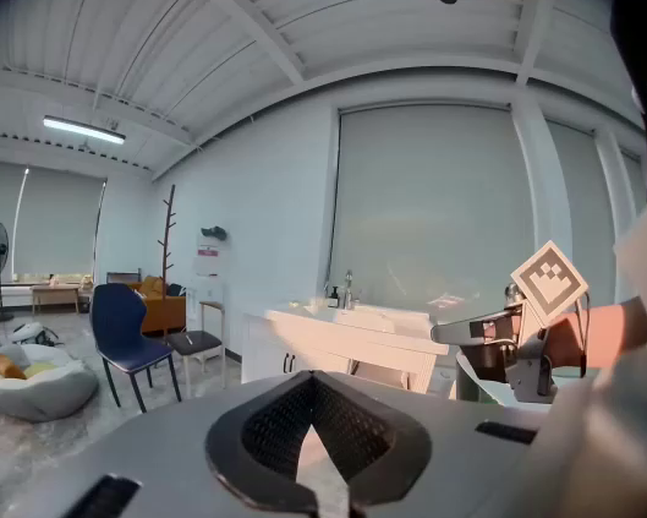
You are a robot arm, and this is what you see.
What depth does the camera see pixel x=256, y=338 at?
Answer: 37 in
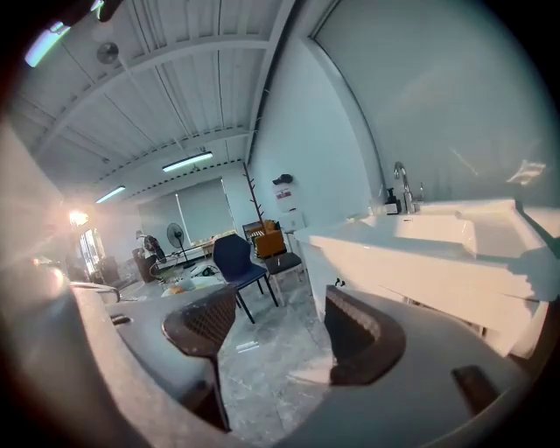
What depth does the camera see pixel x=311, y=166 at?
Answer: 51 in
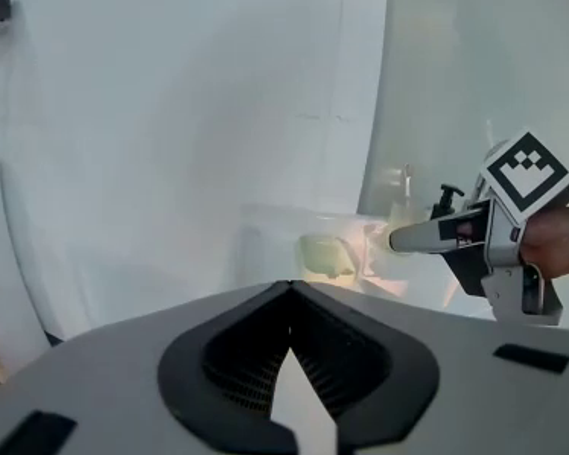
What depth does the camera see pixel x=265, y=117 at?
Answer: 16 in
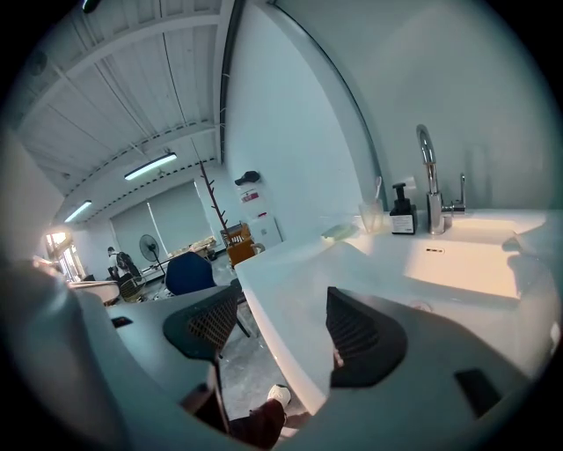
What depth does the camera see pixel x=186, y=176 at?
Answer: 131 in
